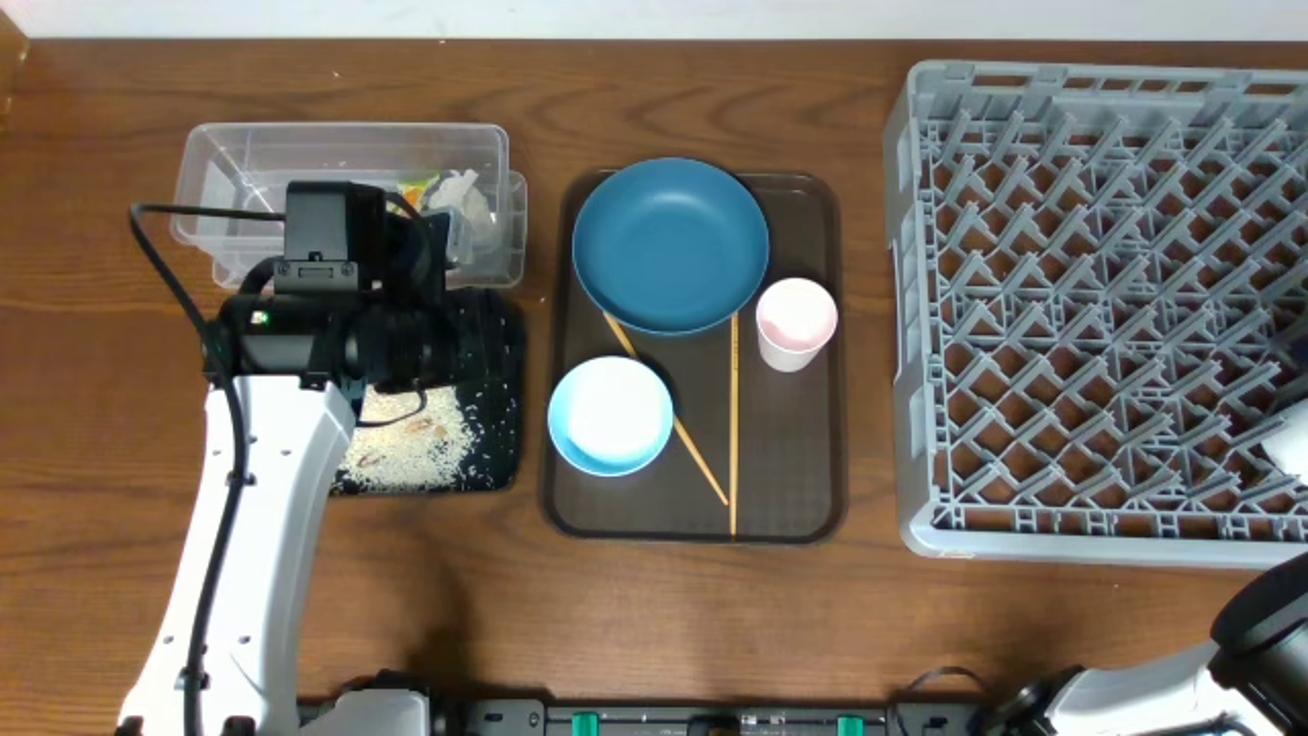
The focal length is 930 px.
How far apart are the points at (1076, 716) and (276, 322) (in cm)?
57.7
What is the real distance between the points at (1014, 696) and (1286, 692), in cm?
27.0
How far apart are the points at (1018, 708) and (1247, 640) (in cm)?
27.2
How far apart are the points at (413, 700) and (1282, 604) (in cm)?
54.7
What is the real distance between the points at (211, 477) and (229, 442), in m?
0.02
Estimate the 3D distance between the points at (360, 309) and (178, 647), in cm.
20.4
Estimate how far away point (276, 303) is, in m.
0.51
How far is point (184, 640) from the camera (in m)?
0.41
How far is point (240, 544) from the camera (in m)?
0.44
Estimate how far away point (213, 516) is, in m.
0.45
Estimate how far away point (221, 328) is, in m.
0.50
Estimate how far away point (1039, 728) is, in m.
0.67
